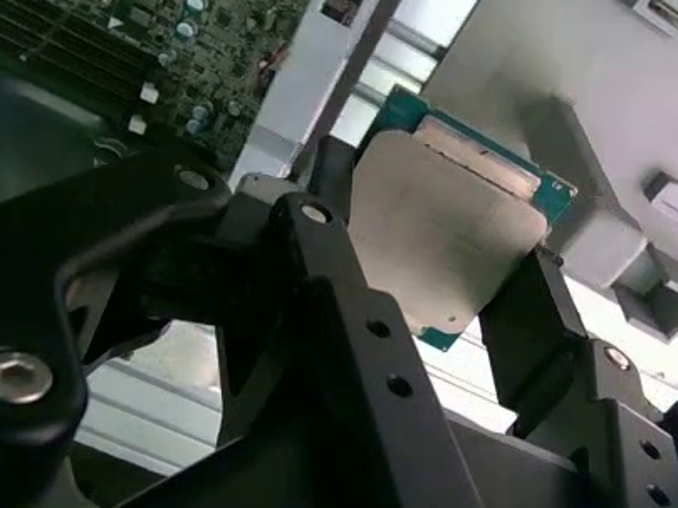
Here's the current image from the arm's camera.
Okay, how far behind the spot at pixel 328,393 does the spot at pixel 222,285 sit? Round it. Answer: 1 inch
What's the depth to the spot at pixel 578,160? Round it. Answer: 12 inches
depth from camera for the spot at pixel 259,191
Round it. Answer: 5 inches
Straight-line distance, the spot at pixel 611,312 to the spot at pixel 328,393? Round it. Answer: 16 inches
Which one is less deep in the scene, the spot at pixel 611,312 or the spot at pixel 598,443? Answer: the spot at pixel 598,443
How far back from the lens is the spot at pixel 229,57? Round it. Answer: 14 inches
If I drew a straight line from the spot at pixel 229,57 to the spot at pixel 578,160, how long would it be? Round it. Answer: 7 inches
